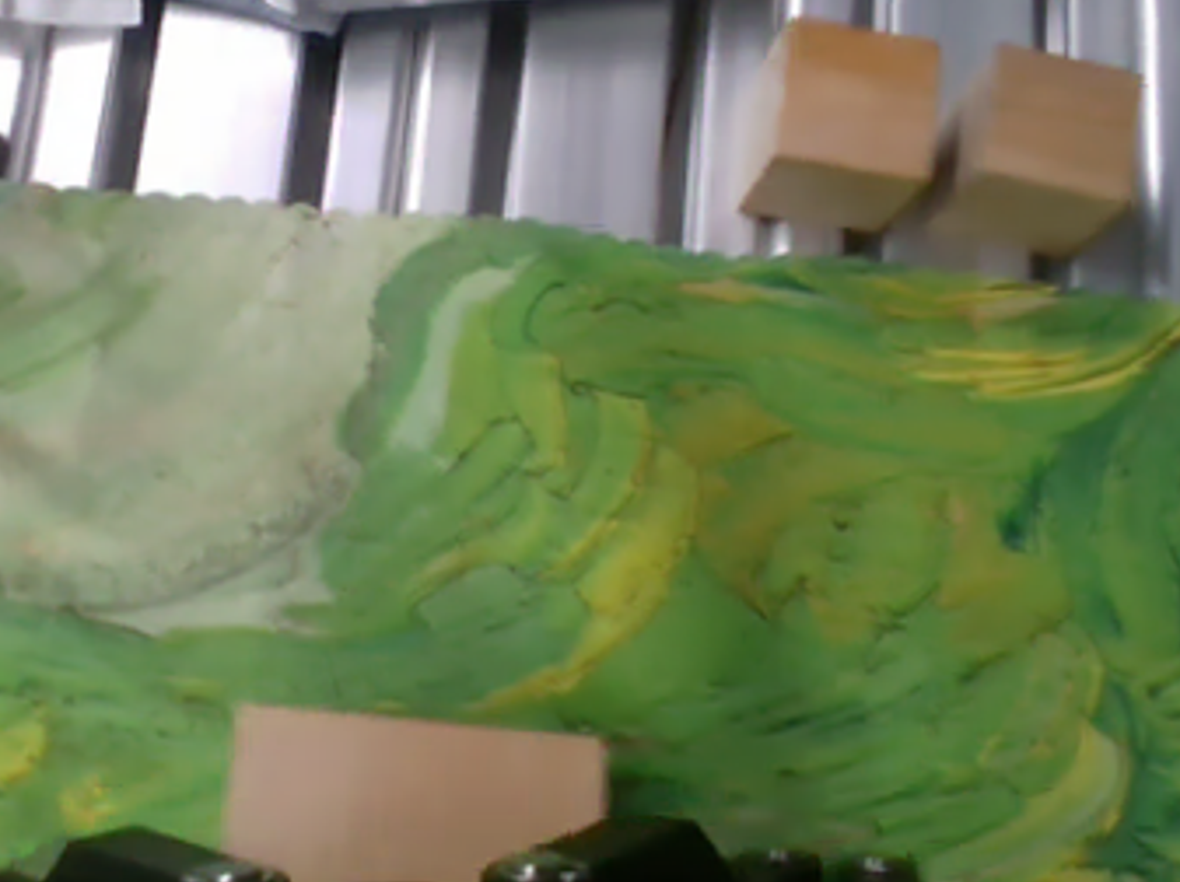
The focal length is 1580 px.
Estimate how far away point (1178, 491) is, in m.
0.327
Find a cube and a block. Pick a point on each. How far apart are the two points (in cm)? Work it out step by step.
Cube: pixel (1045, 180), depth ≈ 31.4 cm
Block: pixel (376, 799), depth ≈ 24.5 cm
Gap across the image ≈ 16.8 cm
Depth gap = 31.4 - 24.5 = 6.9 cm
Distance = sqrt(gap across the image^2 + depth gap^2) = sqrt(16.8^2 + 6.9^2) = 18.2 cm
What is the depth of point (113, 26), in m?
0.344
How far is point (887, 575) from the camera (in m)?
0.319
